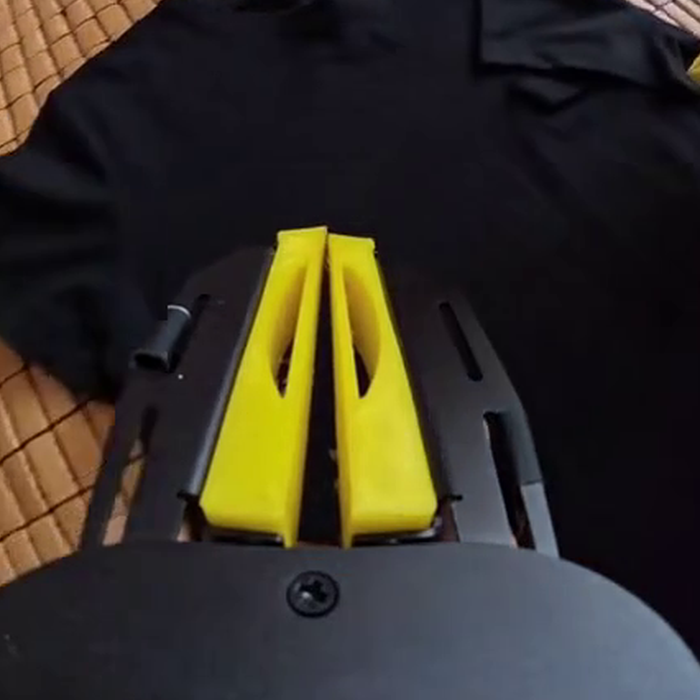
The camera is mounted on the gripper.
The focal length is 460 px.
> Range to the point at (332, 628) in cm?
5.2 centimeters.
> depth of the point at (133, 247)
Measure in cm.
26.6 centimeters.
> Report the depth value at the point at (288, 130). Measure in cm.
27.4 centimeters.
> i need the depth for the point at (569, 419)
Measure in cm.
24.5 centimeters.
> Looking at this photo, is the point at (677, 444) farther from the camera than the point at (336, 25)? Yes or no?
No.
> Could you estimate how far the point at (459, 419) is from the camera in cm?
8.0 centimeters.
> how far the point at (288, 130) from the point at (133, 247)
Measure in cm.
12.6 centimeters.
